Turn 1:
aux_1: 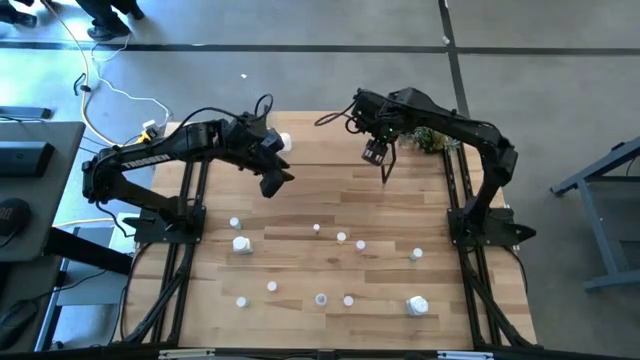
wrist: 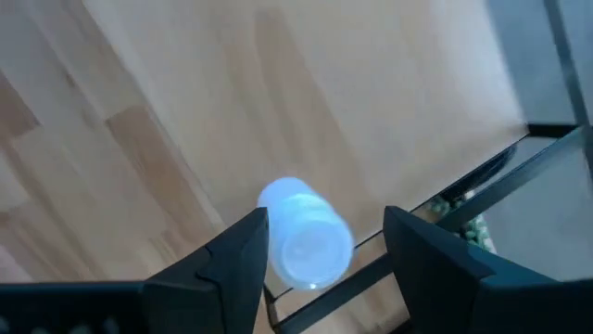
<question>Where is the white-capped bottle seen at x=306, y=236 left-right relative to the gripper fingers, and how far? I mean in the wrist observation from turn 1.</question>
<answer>Taken left-right from the claw, the white-capped bottle seen at x=306, y=236 is located 10mm to the left.</answer>
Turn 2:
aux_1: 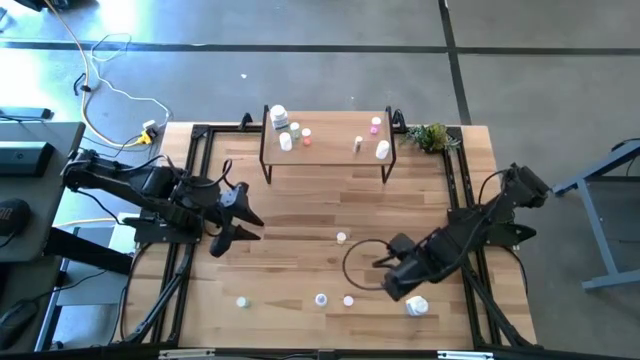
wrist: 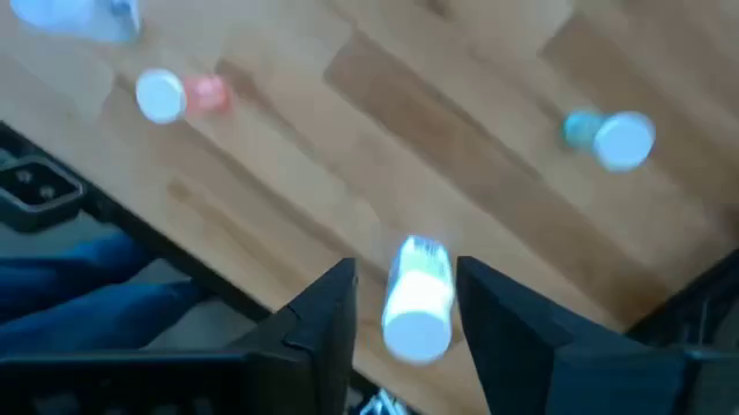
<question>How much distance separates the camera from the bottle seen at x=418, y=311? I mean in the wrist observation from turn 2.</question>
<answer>The bottle seen at x=418, y=311 is at a depth of 207mm.</answer>
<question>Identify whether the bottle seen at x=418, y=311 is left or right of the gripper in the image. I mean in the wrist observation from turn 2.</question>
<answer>With the gripper as reference, the bottle seen at x=418, y=311 sits to the right.</answer>
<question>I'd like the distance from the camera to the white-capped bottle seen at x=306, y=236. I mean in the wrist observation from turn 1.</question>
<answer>In camera coordinates, the white-capped bottle seen at x=306, y=236 has a depth of 111mm.</answer>
